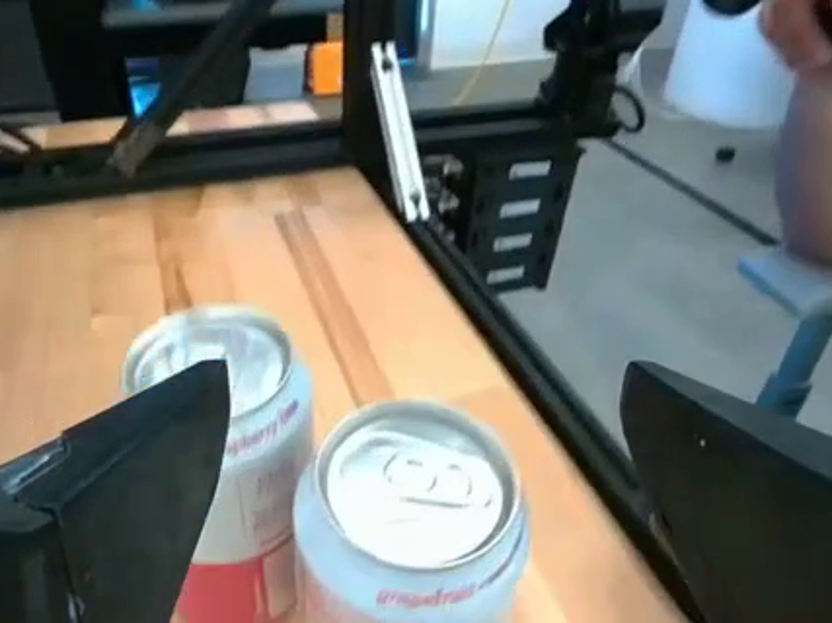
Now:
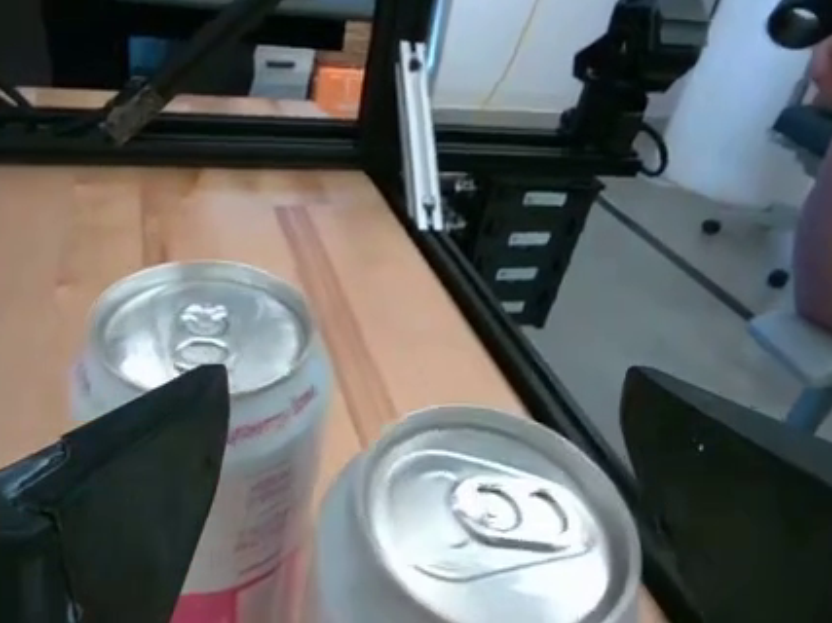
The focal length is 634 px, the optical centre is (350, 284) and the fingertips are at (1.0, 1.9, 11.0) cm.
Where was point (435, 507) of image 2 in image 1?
[376, 479]
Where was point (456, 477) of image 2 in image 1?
[392, 455]
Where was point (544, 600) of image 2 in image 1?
[446, 540]
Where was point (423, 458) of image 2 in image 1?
[371, 441]
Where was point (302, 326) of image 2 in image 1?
[285, 351]
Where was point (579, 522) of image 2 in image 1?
[481, 486]
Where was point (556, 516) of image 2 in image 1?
[464, 482]
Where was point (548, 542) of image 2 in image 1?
[455, 501]
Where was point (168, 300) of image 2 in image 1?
[180, 343]
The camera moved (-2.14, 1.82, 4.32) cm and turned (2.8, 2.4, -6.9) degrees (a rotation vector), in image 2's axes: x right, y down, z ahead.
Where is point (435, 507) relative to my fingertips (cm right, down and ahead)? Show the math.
Match in image 1: (376, 479)
Lens distortion: small
Corrected for the turn = (376, 479) rotated by (-2.8, -2.4, 6.9) degrees = (324, 514)
Disparity in x = 324 − 435 = -111 px
Pixels from centre = 324 − 350 = -26 px
Depth = (focal length × move right − pixels from centre × move ahead) / disparity = (634 × (-2.14) − (-26) × 4.32) / (-111) = (-1356.76 − (-112.32)) / (-111) = -1244.44 / (-111) = 11.2 cm
Right of the camera = (x − centre x) × depth / focal length = (435 − 350) × 11.2 / 634 = 1.5 cm
Down from the camera = (y − centre y) × depth / focal length = (507 − 284) × 11.2 / 634 = 3.9 cm
Offset = (right, down, depth) − fingertips = (1.5, 3.9, 11.2) − (1.0, 1.9, 11.0) = (0.5, 2.0, 0.2) cm
Between the fingers? no
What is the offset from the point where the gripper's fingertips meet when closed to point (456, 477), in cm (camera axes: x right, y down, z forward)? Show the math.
Match in image 1: (392, 455)
Lens distortion: small
Corrected for the turn = (392, 455) rotated by (-2.8, -2.4, 6.9) degrees = (343, 491)
Disparity in x = 343 − 456 = -113 px
Pixels from centre = 343 − 350 = -7 px
Depth = (focal length × move right − pixels from centre × move ahead) / disparity = (634 × (-2.14) − (-7) × 4.32) / (-113) = (-1356.76 − (-30.24)) / (-113) = -1326.52 / (-113) = 11.7 cm
Right of the camera = (x − centre x) × depth / focal length = (456 − 350) × 11.7 / 634 = 2.0 cm
Down from the camera = (y − centre y) × depth / focal length = (477 − 284) × 11.7 / 634 = 3.6 cm
Offset = (right, down, depth) − fingertips = (2.0, 3.6, 11.7) − (1.0, 1.9, 11.0) = (1.0, 1.7, 0.7) cm
Between the fingers? no
